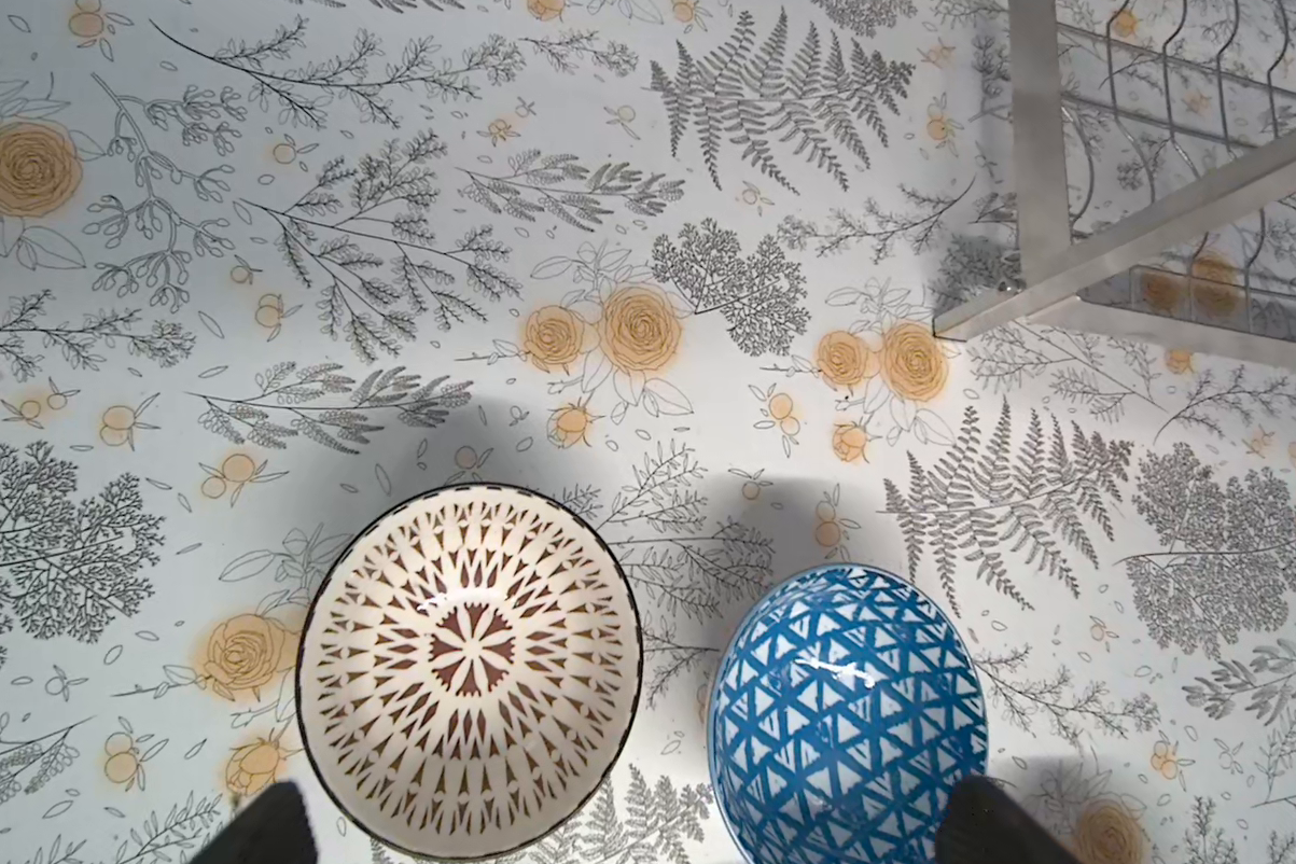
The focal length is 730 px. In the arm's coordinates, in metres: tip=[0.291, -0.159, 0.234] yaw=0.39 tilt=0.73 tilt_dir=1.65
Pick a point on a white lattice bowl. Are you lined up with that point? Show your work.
White lattice bowl: at (472, 672)
Going straight down, the gripper lands at: (483, 654)
Error right in the image: about -0.005 m
Error up in the image: about -0.006 m
Image right, in the arm's axes = (cos(yaw), sin(yaw)) = (cos(0.39), sin(0.39)) = (0.925, 0.380)
Image up, in the arm's axes = (-sin(yaw), cos(yaw)) = (-0.380, 0.925)
Move = error right * image right + error up * image up = -0.005 * (0.925, 0.380) + (-0.006) * (-0.380, 0.925) = (-0.002, -0.007) m
New position = tip + move = (0.291, -0.159) + (-0.002, -0.007) = (0.289, -0.166) m
Length of the move = sqrt((-0.002)^2 + (-0.007)^2) = 0.007 m
Lined up (within 0.02 m)? 0.007 < 0.02, so yes
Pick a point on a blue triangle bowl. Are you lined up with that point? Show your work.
Blue triangle bowl: at (846, 738)
Going straight down, the gripper lands at: (483, 654)
Error right in the image: about 0.157 m
Error up in the image: about -0.038 m
Image right, in the arm's axes = (cos(yaw), sin(yaw)) = (cos(0.39), sin(0.39)) = (0.925, 0.380)
Image up, in the arm's axes = (-sin(yaw), cos(yaw)) = (-0.380, 0.925)
Move = error right * image right + error up * image up = 0.157 * (0.925, 0.380) + (-0.038) * (-0.380, 0.925) = (0.160, 0.025) m
New position = tip + move = (0.291, -0.159) + (0.160, 0.025) = (0.451, -0.134) m
Length of the move = sqrt(0.160^2 + 0.025^2) = 0.162 m
Lined up (within 0.02 m)? 0.162 >= 0.02, so no
